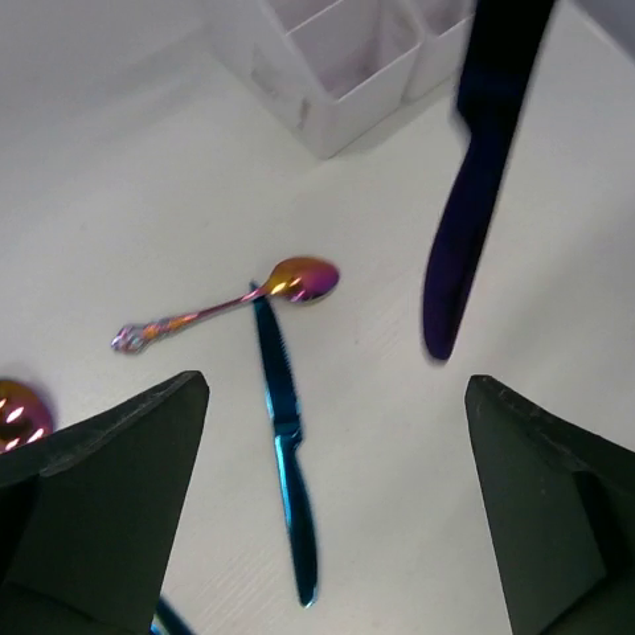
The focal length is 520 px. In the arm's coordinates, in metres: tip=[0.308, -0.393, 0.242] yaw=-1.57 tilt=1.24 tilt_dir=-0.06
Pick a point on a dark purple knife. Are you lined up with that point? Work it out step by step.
Dark purple knife: pixel (508, 29)
Going straight down, the gripper lands at: (293, 458)
Gap right in the image ~ 0.037 m
Gap up in the image ~ 0.084 m
Image right, in the arm's axes = (cos(yaw), sin(yaw)) = (cos(-1.57), sin(-1.57)) = (0.001, -1.000)
Image up, in the arm's axes = (-sin(yaw), cos(yaw)) = (1.000, 0.001)
Move = gap right * image right + gap up * image up = 0.037 * (0.001, -1.000) + 0.084 * (1.000, 0.001) = (0.084, -0.037) m
New position = tip + move = (0.308, -0.393) + (0.084, -0.037) = (0.392, -0.430) m
Distance to move = sqrt(0.084**2 + (-0.037)**2) = 0.092 m
Lined up (within 0.02 m)? 0.092 >= 0.02, so no
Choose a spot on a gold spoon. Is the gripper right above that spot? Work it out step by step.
Gold spoon: pixel (302, 278)
Going straight down, the gripper lands at: (293, 458)
Gap right in the image ~ 0.000 m
Gap up in the image ~ 0.122 m
Image right, in the arm's axes = (cos(yaw), sin(yaw)) = (cos(-1.57), sin(-1.57)) = (0.001, -1.000)
Image up, in the arm's axes = (-sin(yaw), cos(yaw)) = (1.000, 0.001)
Move = gap right * image right + gap up * image up = 0.000 * (0.001, -1.000) + 0.122 * (1.000, 0.001) = (0.122, 0.000) m
New position = tip + move = (0.308, -0.393) + (0.122, 0.000) = (0.430, -0.393) m
Distance to move = sqrt(0.122**2 + 0.000**2) = 0.122 m
Lined up (within 0.02 m)? 0.122 >= 0.02, so no
